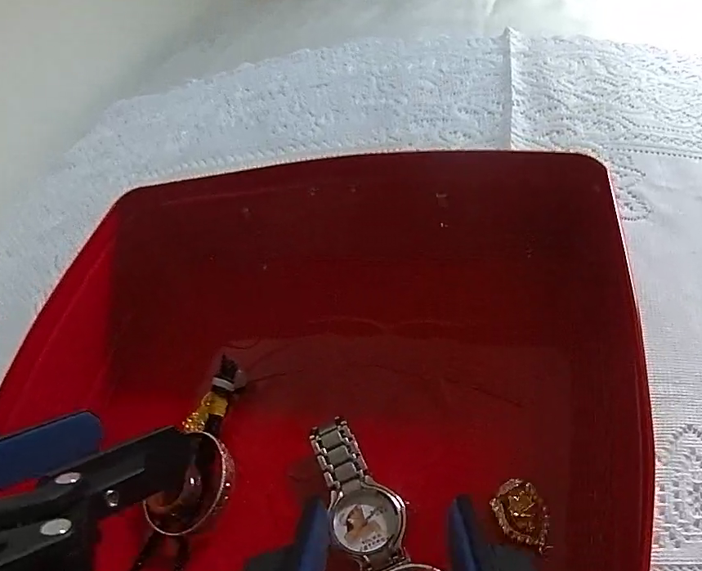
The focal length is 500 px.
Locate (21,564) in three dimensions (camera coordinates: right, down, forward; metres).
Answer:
(-0.064, 0.048, 0.068)

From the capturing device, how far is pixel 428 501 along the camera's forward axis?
6.77 inches

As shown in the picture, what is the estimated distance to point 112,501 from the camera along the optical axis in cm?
11.2

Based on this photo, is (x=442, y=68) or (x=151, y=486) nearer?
(x=151, y=486)

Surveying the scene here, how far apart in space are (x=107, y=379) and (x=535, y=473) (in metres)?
0.222

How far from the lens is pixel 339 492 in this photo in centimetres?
17.4

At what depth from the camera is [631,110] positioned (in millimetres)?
322

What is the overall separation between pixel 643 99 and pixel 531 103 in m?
0.095

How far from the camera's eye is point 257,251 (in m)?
0.260

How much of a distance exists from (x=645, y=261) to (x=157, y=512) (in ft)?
0.849

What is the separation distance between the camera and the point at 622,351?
0.136 meters

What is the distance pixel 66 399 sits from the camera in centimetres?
22.4

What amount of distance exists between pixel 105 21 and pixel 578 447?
87.9cm

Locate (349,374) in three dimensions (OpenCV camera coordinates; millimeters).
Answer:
(-1, 39, 221)

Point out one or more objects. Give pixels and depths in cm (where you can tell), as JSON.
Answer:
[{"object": "thin silver bangle", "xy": [225, 469]}, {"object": "gold charm", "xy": [216, 409], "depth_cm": 21.4}, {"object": "gold pendant", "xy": [521, 510], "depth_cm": 15.5}, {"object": "silver watch", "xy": [366, 519], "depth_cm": 16.4}, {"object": "red tray", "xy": [628, 331], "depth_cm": 13.0}]

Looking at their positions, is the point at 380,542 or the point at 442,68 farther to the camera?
the point at 442,68

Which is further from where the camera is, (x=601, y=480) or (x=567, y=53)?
(x=567, y=53)

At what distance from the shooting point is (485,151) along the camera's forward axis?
197 millimetres
